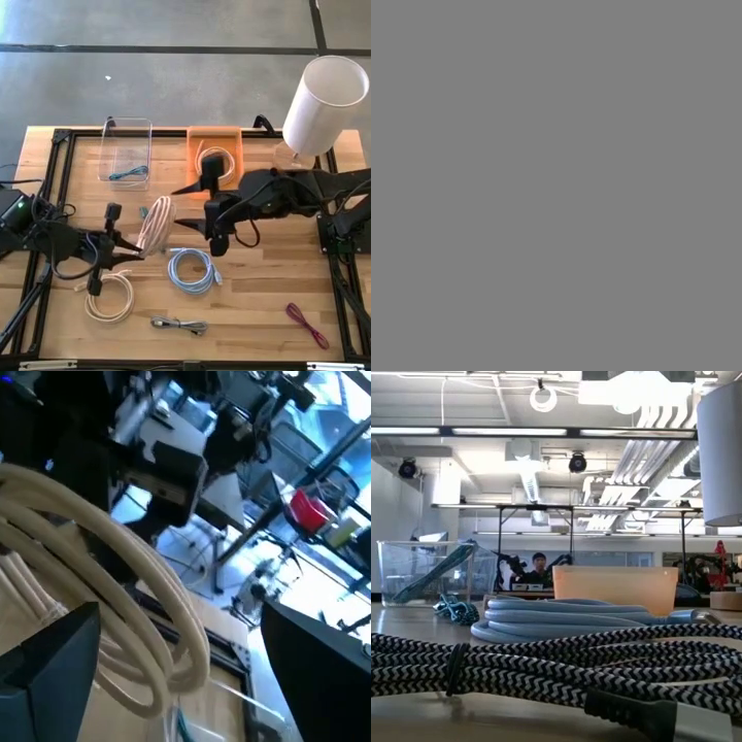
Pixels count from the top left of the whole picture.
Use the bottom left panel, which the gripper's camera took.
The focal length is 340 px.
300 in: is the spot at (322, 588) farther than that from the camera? no
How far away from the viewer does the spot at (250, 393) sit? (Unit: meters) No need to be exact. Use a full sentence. Relative to the camera, the spot at (250, 393) sits at a depth of 0.43 m.
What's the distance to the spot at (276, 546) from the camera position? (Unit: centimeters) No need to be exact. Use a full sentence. In this image, the depth of the spot at (276, 546) is roughly 379 cm.
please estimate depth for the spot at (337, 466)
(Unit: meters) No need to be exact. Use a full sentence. The spot at (337, 466) appears at a camera distance of 3.39 m.
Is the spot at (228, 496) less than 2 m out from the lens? yes
